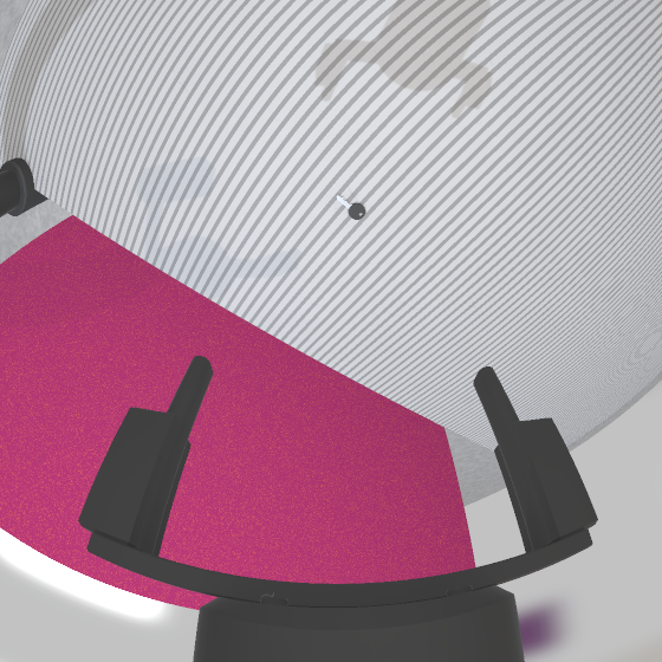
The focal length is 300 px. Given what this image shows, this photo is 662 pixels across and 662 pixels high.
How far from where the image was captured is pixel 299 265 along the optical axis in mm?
341

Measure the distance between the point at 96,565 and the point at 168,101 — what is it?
0.627 meters

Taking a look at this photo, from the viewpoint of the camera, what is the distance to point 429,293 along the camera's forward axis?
366 millimetres

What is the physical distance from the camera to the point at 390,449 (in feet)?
2.968

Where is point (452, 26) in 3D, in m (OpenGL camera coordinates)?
(0.119, 0.298, -0.162)

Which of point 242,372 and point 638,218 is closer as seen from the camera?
point 638,218

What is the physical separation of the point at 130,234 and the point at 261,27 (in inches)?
11.18

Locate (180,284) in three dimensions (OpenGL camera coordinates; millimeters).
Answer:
(-429, 133, -764)

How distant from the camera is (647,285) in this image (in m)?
0.335

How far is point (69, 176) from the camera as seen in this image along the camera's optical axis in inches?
9.43

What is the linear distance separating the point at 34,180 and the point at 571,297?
2.722 ft

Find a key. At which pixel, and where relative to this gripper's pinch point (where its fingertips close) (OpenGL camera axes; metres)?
(352, 208), offset (0.016, 0.146, -0.182)

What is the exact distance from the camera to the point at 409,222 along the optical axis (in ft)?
1.006

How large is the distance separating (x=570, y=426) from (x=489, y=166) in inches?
30.99

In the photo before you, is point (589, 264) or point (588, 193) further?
point (589, 264)

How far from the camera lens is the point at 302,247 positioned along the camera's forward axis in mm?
327

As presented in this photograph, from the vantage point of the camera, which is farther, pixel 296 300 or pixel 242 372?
pixel 242 372

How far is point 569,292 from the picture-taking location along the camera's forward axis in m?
0.357
